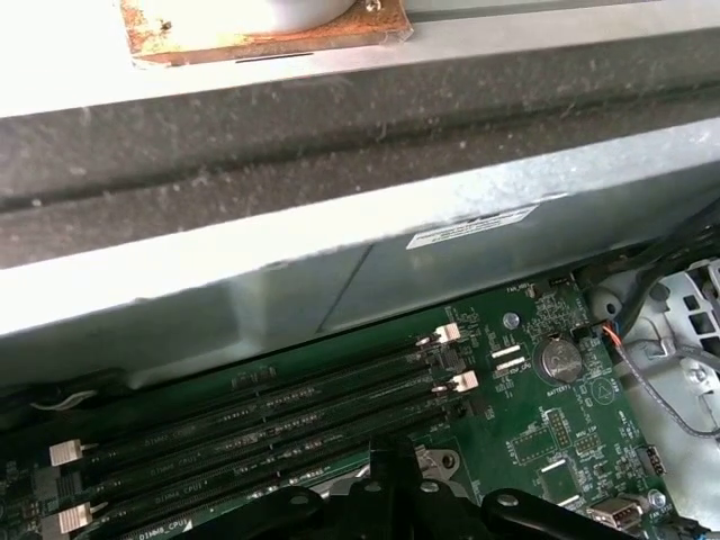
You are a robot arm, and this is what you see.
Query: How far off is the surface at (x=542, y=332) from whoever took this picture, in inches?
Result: 8.3
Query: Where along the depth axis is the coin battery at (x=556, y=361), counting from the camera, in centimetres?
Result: 20.2
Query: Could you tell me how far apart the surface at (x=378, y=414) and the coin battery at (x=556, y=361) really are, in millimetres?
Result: 86
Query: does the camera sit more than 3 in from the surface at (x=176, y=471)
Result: yes
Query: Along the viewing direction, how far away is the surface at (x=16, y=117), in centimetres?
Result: 3.7
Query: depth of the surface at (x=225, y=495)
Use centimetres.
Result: 16.3
